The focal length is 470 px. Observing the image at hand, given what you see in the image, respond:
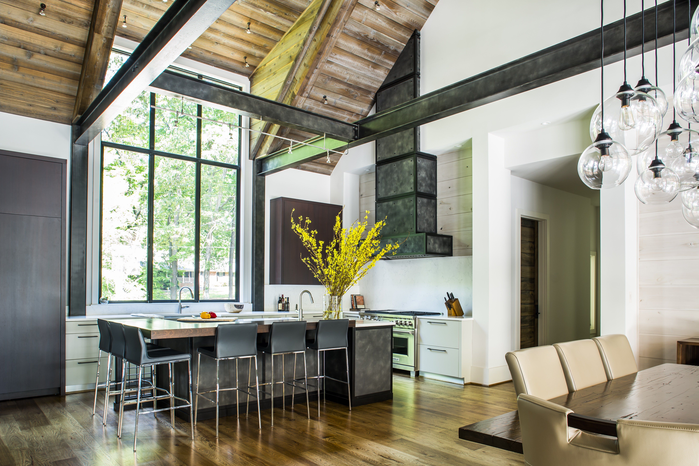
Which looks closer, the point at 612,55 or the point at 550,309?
the point at 612,55

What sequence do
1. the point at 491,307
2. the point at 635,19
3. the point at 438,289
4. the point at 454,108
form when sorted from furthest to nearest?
the point at 438,289
the point at 491,307
the point at 454,108
the point at 635,19

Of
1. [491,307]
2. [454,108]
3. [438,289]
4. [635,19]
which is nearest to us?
[635,19]

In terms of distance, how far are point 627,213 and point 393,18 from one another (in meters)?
3.93

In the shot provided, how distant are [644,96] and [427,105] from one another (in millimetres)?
2890

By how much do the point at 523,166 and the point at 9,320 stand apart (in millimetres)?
6134

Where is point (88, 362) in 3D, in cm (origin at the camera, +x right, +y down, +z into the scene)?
(-293, 146, 533)

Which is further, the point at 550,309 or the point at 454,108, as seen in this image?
the point at 550,309

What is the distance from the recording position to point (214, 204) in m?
7.22

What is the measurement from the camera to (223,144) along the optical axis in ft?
24.2

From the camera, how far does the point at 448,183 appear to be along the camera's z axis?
6.81 m

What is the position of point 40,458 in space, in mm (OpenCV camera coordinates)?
(-2135, 1559, 3275)

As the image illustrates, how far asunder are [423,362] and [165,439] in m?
3.55

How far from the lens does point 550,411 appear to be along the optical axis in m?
1.54

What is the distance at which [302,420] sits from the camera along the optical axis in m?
4.29

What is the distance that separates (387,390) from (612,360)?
2496mm

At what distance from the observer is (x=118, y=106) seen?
4.60 m

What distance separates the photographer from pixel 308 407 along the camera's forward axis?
4191mm

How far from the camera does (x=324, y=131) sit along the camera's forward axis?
5.51 m

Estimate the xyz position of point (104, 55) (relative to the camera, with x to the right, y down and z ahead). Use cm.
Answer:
(-262, -190, 507)

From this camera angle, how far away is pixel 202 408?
4234mm

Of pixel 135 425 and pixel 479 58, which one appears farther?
pixel 479 58

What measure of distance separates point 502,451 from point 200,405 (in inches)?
101
